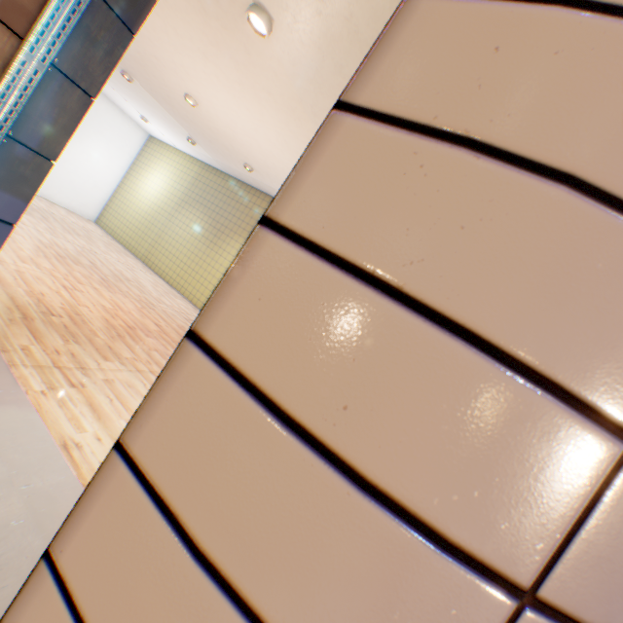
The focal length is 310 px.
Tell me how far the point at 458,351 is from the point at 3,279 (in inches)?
246

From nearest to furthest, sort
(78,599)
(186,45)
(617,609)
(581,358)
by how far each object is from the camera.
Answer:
(581,358), (617,609), (78,599), (186,45)

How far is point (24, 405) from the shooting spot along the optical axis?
279cm

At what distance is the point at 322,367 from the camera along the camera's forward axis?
53cm

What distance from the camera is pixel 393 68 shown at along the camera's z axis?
0.60 metres

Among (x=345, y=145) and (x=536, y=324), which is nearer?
(x=536, y=324)

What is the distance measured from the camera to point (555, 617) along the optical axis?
1.54 ft

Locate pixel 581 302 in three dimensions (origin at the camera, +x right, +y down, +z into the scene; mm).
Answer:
(394, -13, 454)

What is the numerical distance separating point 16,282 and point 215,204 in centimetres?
725

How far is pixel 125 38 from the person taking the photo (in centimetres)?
231

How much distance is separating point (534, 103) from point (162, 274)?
40.1 ft

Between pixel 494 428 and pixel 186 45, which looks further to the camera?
pixel 186 45

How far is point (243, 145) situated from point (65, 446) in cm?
687

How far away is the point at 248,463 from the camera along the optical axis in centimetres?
54

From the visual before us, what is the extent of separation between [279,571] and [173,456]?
10.7 inches

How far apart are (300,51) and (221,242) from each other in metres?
7.76

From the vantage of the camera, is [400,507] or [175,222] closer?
[400,507]

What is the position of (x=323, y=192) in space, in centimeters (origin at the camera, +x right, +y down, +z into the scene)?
(2, -23, 60)

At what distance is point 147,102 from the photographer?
889 centimetres

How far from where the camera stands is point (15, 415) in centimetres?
264

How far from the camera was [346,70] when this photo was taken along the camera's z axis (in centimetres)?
325

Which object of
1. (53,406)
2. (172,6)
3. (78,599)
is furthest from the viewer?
(172,6)

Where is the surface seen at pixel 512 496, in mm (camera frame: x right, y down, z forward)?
(294, 271, 455)
